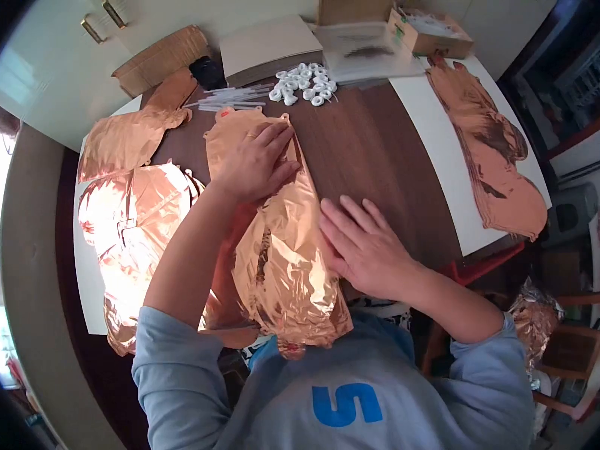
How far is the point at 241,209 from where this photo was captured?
35.1cm

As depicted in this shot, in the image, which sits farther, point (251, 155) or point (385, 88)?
point (385, 88)

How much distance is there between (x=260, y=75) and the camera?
0.38 meters

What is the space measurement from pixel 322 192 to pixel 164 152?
0.32 metres

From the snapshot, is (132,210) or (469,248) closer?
(469,248)

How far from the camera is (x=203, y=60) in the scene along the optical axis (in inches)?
15.75

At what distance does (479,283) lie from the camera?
0.76 m

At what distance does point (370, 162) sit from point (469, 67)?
1.380 feet

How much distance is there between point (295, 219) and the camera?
0.33m

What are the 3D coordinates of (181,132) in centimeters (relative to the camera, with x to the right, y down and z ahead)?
(-24.0, -18.1, 38.8)

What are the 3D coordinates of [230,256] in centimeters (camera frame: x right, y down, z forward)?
(-10.6, 4.9, 33.9)

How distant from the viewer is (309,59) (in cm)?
36.9

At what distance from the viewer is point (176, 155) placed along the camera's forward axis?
1.234 feet

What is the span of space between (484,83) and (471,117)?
0.16 m

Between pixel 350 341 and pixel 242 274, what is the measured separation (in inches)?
8.59

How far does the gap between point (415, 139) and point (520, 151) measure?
296 mm

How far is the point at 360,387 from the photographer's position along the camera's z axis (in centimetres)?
22.1

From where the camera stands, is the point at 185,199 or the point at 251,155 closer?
the point at 251,155

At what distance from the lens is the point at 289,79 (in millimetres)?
369

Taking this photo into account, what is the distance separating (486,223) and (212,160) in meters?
0.49

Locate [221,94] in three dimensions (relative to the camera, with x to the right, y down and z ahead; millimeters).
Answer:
(-159, -254, 383)
